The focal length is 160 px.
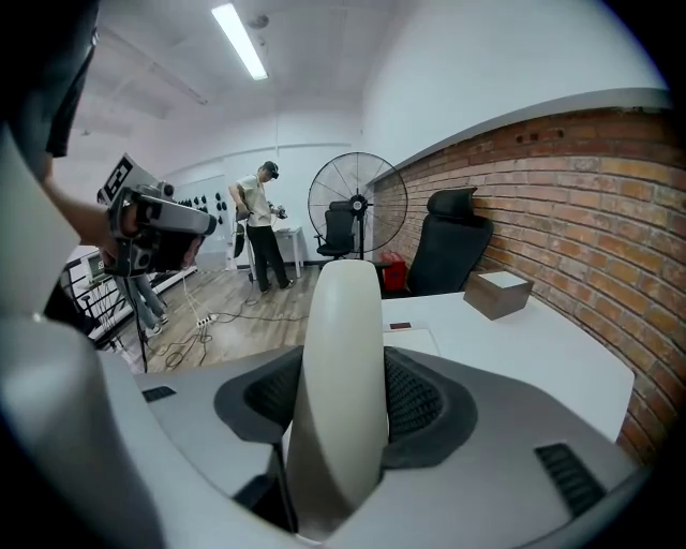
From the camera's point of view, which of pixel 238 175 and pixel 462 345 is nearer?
pixel 462 345

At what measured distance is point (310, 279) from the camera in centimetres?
246.4

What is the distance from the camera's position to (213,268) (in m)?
2.977

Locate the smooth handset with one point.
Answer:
(344, 387)

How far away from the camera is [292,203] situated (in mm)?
2614

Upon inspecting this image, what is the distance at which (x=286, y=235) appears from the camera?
2.319m

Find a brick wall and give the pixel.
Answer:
(600,204)

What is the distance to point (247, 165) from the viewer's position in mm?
2315

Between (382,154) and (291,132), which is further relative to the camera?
(291,132)

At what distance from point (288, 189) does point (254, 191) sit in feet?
3.653

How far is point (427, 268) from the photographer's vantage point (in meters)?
0.940

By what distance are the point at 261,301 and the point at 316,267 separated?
1.247 meters

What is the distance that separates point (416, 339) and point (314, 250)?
2798mm

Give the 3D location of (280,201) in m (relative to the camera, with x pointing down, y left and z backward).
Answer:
(-1.202, 1.121, -2.581)

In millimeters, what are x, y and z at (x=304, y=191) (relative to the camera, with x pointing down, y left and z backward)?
(-1346, 686, -2568)

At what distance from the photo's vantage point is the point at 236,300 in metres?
1.886

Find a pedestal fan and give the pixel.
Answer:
(357, 209)

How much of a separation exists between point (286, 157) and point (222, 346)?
9.297 feet

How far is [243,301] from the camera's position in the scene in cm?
186.8

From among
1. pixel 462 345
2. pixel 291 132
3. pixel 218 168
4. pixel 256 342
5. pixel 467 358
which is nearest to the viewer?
pixel 467 358
